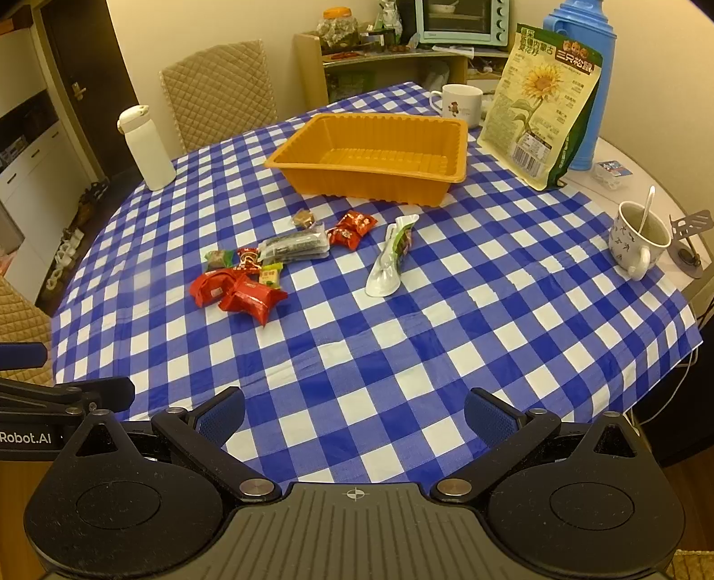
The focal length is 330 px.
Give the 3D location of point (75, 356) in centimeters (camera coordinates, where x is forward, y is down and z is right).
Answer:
(33.9, 8.6, -39.0)

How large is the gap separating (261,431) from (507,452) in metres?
0.253

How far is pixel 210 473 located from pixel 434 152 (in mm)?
583

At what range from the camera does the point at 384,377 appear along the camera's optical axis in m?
0.294

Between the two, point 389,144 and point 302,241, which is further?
point 389,144

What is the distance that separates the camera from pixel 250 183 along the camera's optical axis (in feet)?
1.782

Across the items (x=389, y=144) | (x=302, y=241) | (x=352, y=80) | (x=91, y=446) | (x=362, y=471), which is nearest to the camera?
(x=91, y=446)

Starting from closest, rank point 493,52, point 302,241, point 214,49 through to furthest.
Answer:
point 302,241 < point 214,49 < point 493,52

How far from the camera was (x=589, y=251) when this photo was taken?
371 millimetres

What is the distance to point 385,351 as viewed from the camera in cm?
30.8

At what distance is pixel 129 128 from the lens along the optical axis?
481mm

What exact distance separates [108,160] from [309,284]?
3.338m

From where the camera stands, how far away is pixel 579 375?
271 mm

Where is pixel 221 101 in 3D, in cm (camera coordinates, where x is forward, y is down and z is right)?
(113.2, -77.4, -54.4)

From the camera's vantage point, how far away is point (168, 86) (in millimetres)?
992

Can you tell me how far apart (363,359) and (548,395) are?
179 mm

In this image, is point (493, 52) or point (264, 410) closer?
point (264, 410)

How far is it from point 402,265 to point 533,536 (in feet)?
1.161

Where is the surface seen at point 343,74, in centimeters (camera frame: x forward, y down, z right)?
(133.9, -100.7, -6.1)

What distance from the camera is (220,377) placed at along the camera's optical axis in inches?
12.13

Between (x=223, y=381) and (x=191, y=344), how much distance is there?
0.070 metres

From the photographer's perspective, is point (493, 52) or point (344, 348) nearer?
point (344, 348)

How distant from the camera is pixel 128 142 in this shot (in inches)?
19.85
